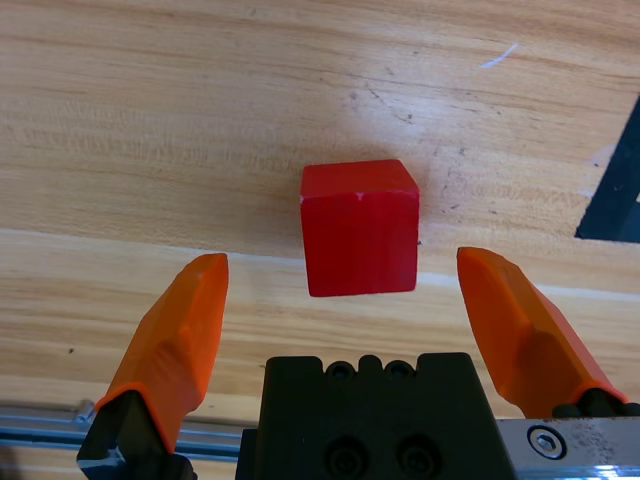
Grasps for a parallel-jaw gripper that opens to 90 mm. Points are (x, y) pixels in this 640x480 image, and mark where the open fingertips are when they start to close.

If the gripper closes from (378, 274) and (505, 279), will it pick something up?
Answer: No

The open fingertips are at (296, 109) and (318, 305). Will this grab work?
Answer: Yes

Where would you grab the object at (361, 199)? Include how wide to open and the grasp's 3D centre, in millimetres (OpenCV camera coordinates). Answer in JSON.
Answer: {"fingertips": [[279, 217], [428, 212]], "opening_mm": 62, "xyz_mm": [14, -12, 164]}

